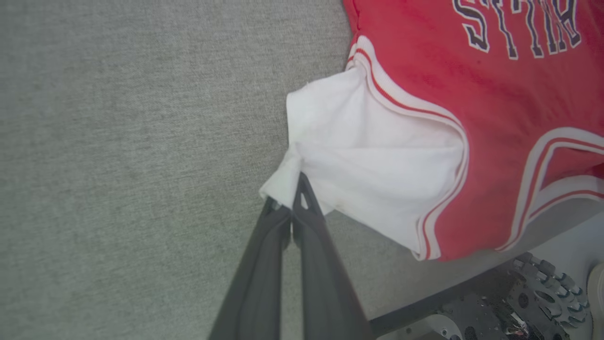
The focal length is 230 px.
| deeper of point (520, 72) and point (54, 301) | point (520, 72) |
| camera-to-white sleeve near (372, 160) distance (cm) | 13.6 |
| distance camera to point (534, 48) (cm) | 18.3 |
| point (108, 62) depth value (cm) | 12.1 |
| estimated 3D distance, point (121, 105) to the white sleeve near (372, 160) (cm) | 14.1 |
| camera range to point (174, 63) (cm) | 12.7 |
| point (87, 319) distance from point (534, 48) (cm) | 36.3 |
